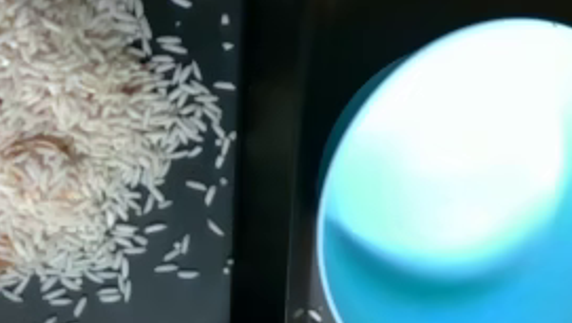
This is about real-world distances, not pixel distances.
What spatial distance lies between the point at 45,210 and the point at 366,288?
101 millimetres

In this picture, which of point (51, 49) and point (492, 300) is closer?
point (51, 49)

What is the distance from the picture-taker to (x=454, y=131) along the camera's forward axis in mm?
234

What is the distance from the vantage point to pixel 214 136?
0.731 ft

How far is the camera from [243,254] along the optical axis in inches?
9.11

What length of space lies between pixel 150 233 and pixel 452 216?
0.337ft

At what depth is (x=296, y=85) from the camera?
0.647ft

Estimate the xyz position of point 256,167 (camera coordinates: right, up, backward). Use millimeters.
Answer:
(-8, -2, -222)

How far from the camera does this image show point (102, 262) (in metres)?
0.224

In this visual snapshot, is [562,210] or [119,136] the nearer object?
[119,136]

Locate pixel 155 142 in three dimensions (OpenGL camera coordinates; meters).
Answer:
(-0.038, 0.006, -0.218)

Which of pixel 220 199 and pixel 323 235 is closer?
pixel 323 235

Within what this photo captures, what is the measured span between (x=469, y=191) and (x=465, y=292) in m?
0.039

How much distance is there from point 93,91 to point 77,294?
0.063 meters

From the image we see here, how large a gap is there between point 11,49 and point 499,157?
156 mm

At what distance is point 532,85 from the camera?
0.228 m

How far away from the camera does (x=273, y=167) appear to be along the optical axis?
213 mm

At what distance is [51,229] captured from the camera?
217mm

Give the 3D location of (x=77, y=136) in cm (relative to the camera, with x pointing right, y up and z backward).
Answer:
(-5.8, 0.7, -21.2)

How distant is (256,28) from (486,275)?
0.122 metres

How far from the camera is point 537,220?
0.246 meters
